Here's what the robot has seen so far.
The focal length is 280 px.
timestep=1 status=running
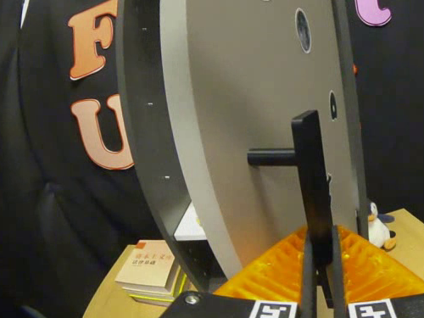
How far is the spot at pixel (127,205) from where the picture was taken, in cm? about 105cm
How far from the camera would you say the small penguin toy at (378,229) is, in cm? about 67cm
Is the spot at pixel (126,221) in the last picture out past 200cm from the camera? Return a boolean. false
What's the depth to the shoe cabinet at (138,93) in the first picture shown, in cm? about 49cm
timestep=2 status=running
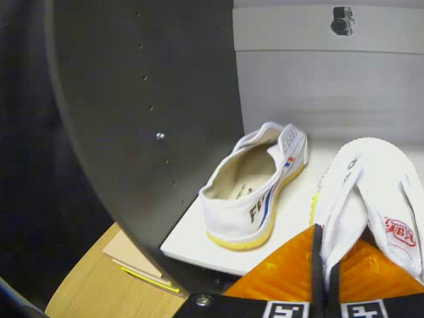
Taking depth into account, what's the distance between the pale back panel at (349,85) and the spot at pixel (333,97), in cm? about 3cm
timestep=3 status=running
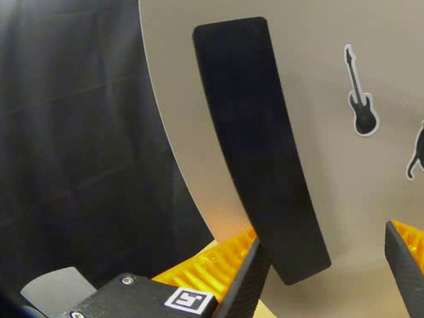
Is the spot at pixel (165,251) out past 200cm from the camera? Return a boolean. false
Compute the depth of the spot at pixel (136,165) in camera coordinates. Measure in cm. about 117cm
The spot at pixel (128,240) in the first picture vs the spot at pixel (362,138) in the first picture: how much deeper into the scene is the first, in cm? about 20cm
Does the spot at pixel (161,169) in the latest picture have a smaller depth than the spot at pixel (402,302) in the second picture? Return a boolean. false
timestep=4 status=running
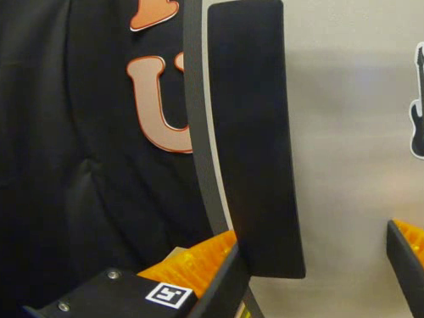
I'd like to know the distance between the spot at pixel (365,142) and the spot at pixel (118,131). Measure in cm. about 88cm
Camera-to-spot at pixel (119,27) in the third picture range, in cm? about 103cm
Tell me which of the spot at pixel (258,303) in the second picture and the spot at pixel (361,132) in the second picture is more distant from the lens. the spot at pixel (361,132) in the second picture
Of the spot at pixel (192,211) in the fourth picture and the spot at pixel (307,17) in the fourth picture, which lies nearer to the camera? the spot at pixel (307,17) in the fourth picture
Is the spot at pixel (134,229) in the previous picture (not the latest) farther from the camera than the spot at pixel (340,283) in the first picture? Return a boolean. true
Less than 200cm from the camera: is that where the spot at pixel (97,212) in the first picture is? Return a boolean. true
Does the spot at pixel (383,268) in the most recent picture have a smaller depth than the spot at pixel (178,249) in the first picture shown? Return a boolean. true
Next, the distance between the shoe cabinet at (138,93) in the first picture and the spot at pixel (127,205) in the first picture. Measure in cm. about 68cm
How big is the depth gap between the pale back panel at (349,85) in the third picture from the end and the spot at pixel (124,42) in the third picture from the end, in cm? about 15cm
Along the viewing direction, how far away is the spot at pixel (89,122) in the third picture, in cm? about 104cm
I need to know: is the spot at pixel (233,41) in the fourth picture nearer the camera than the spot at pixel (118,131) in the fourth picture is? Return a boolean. true
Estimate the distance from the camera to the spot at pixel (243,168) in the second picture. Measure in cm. about 31cm
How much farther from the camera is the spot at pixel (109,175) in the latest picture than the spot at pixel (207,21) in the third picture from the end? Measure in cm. 64cm
